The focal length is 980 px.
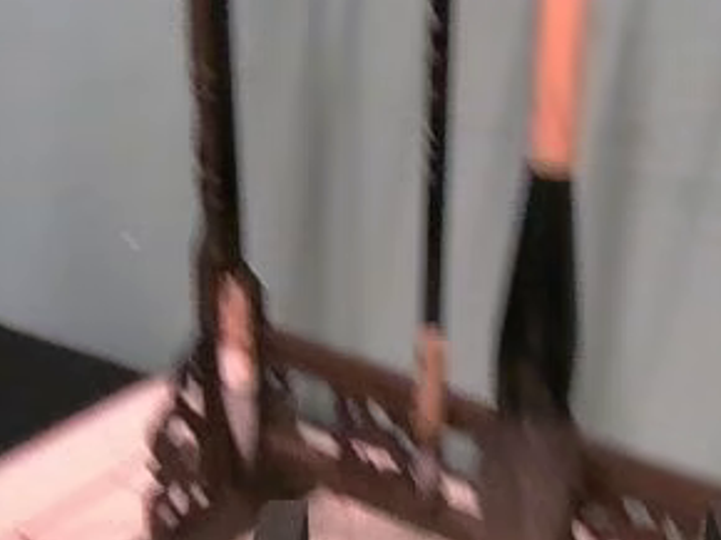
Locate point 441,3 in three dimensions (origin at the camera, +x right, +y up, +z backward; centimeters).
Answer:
(2.3, 7.6, -27.5)

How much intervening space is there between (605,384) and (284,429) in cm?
13.9

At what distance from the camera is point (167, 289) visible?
0.559 m

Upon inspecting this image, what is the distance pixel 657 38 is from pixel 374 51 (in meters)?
0.132

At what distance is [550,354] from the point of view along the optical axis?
0.276m

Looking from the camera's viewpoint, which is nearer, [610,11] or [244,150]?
[610,11]

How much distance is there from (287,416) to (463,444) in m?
0.098

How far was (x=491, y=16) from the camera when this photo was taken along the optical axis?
15.83 inches

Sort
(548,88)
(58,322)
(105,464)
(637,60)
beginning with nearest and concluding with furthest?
(548,88), (637,60), (105,464), (58,322)

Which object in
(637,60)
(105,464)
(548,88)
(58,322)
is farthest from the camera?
(58,322)

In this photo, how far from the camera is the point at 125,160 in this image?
21.58 inches

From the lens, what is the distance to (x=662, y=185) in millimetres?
383

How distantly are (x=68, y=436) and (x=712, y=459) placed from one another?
0.315 meters

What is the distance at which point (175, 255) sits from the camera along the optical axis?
54.9 cm

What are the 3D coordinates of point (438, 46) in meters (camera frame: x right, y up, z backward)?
(0.023, 0.065, -0.280)

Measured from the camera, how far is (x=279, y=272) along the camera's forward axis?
1.684 feet

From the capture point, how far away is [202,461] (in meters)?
0.404

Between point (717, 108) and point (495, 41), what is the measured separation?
0.097 metres

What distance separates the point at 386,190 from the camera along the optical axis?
1.510ft

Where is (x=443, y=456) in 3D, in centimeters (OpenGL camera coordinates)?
(3.1, -6.7, -35.5)

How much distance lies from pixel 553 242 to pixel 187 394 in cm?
18.2

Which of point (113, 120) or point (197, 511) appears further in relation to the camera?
point (113, 120)

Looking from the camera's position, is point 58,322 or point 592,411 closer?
point 592,411
